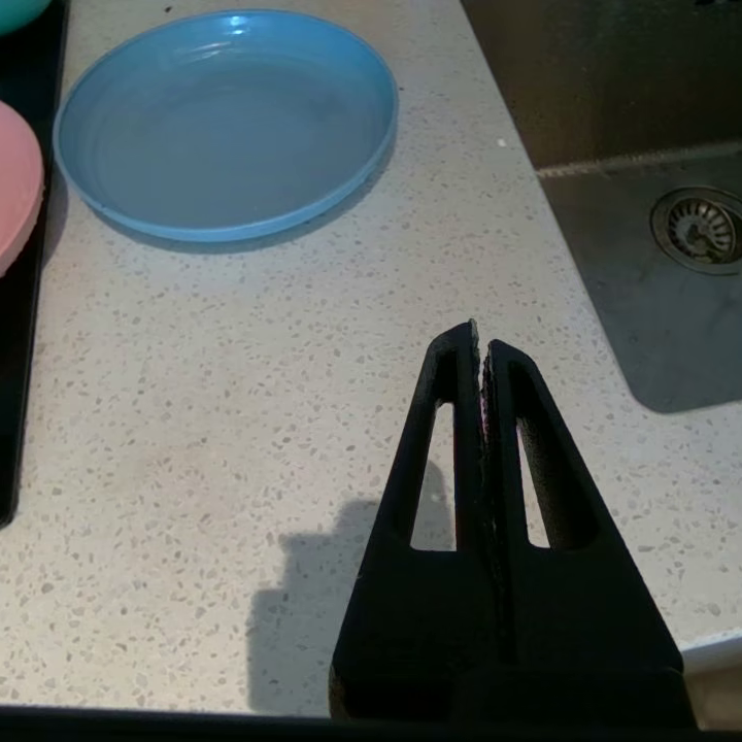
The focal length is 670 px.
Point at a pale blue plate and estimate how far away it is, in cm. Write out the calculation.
Position in the image: (227, 120)
Edge pixels: (55, 143), (395, 109)
Span in the image = sqrt((395 - 55)^2 + (143 - 109)^2) = 342 px
Actual span: about 18.9 cm
Distance from the camera = focal length * actual span / span in the image = 670 * 18.9 / 342 = 37.0 cm
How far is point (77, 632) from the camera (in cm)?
25.6
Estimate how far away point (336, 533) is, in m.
0.276
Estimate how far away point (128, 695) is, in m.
0.245
